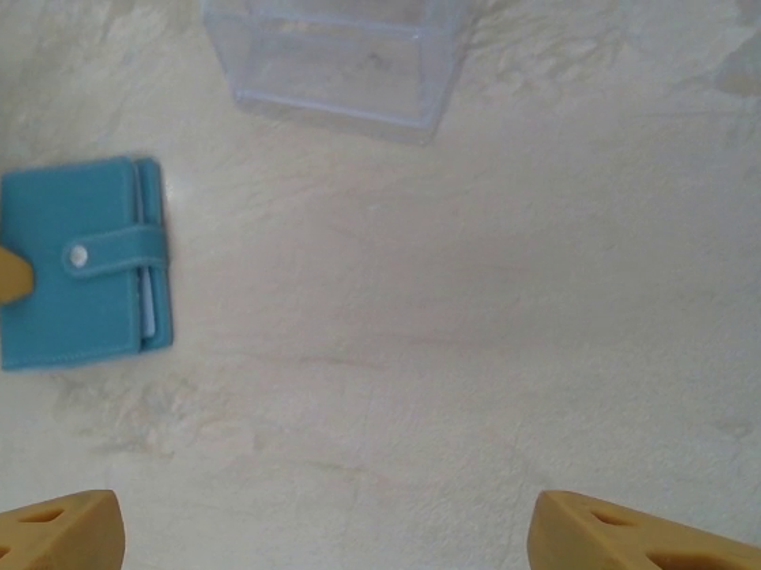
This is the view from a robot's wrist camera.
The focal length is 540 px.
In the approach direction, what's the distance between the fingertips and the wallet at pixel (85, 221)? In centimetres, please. 19.6 centimetres
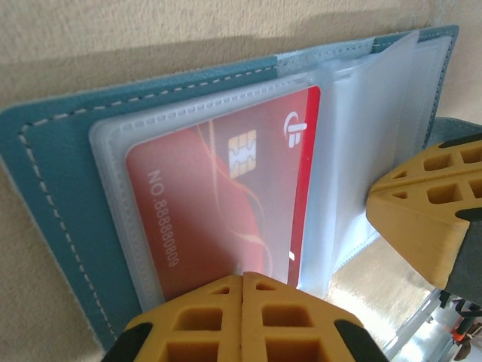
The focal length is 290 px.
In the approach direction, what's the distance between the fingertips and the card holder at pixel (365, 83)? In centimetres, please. 3.3 centimetres
